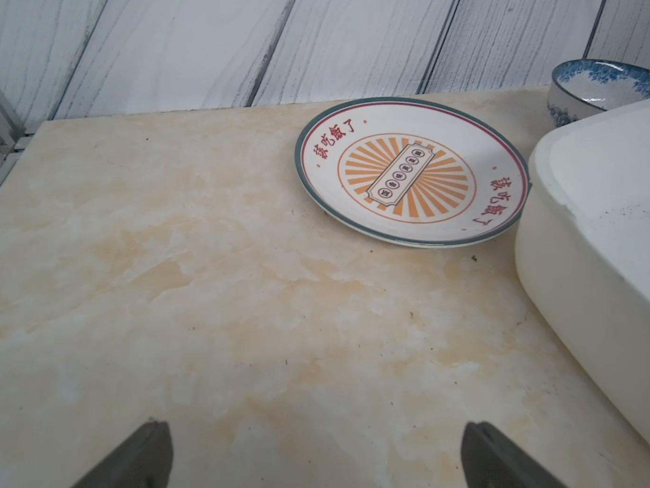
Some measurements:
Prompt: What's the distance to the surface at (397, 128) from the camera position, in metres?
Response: The camera is separated from the surface at (397, 128) by 0.331 metres.

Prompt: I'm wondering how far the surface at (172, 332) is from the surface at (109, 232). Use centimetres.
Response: The Euclidean distance from the surface at (109, 232) to the surface at (172, 332) measures 10.5 centimetres.

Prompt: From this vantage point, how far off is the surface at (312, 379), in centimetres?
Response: From the lens, the surface at (312, 379) is about 17.6 centimetres away.

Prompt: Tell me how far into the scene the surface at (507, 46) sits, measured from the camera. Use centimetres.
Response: The range from the camera to the surface at (507, 46) is 41.8 centimetres.

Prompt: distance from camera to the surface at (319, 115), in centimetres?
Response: The camera sees the surface at (319, 115) at a depth of 30.8 centimetres.

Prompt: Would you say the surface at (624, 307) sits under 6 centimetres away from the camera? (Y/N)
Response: N

